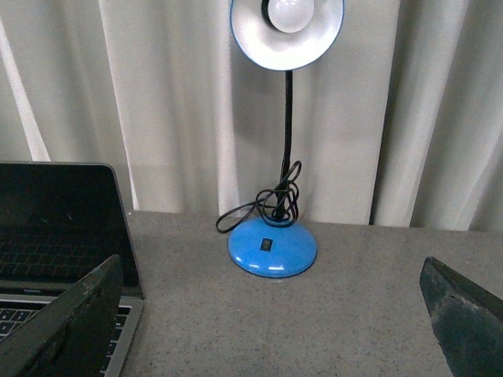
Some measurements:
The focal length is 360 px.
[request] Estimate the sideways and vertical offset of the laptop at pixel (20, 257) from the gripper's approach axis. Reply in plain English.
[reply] In the gripper's frame, pointing the fingers straight at the laptop at pixel (20, 257) calls for a shift of 10.9 inches left and 9.2 inches down.
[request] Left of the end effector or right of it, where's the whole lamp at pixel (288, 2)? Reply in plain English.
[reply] For alignment with the whole lamp at pixel (288, 2), the direction of travel is right.
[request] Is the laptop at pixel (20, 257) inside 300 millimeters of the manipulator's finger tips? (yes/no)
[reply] No.
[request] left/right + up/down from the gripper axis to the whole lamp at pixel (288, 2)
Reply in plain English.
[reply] Aligning the claw with the whole lamp at pixel (288, 2) in the gripper's own frame takes 1.8 inches right and 1.8 inches up.
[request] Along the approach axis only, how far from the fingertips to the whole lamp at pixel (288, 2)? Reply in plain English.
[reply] The along-axis distance from the fingertips to the whole lamp at pixel (288, 2) works out to 13.4 inches.
